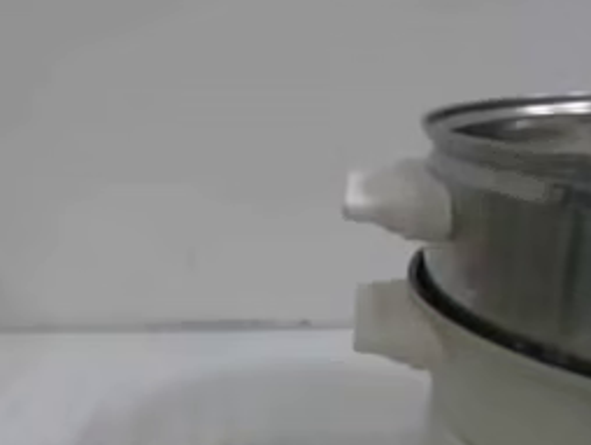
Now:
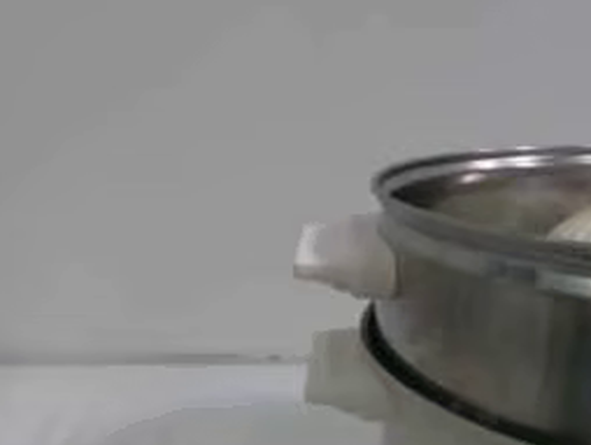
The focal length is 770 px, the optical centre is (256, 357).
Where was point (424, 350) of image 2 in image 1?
[481, 291]
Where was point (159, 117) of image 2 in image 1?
[187, 75]
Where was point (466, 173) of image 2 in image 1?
[518, 119]
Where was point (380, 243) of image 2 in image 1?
[433, 182]
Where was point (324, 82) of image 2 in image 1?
[357, 36]
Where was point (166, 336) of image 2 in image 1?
[195, 301]
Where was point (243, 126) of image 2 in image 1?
[273, 83]
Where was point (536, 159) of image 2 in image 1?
[590, 105]
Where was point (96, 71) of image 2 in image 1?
[123, 28]
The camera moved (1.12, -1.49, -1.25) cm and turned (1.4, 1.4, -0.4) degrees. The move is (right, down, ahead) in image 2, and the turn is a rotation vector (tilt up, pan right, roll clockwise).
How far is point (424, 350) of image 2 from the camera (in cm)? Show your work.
Same point in image 1: (481, 291)
Lens distortion: small
With the camera's turn undone = (481, 291) rotated by (-1.4, -1.4, 0.4) degrees = (461, 312)
Shift in y = 312 − 350 = -38 px
Pixels from centre = 312 − 357 = -45 px
Depth = (focal length × move down − pixels from centre × move ahead) / shift = (770 × (-1.49) − (-45) × (-1.25)) / (-38) = (-1147.3 − 56.25) / (-38) = -1203.55 / (-38) = 31.7 cm
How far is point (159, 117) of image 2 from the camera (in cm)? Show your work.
Same point in image 1: (187, 75)
Lens distortion: small
With the camera's turn undone = (187, 75) rotated by (-1.4, -1.4, 0.4) degrees = (171, 95)
Shift in y = 95 − 117 = -22 px
Pixels from centre = 95 − 357 = -262 px
Depth = (focal length × move down − pixels from centre × move ahead) / shift = (770 × (-1.49) − (-262) × (-1.25)) / (-22) = (-1147.3 − 327.5) / (-22) = -1474.8 / (-22) = 67.0 cm
